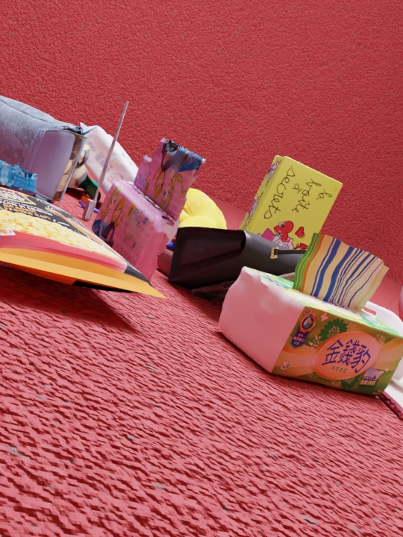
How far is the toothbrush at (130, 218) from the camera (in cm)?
110.0
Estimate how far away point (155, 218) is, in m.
0.801
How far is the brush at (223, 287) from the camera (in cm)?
80.7
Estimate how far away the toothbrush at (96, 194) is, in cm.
98.5
